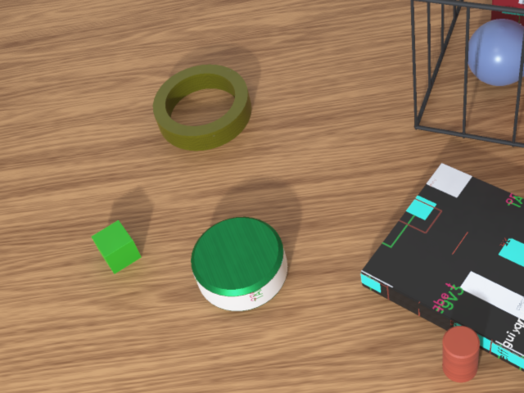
The Euclidean distance from the ball @ 496,51 to the can @ 239,264 measures 328 mm.
The camera is separated from the block @ 116,246 by 802 mm.
The cylinder @ 460,354 and the block @ 116,246 are 329 mm apart.
Measured from the camera, the surface at 210,287 is 755 mm away.
Of the surface at 322,173 and the cylinder @ 460,354, the more distant from the viewpoint is the surface at 322,173.
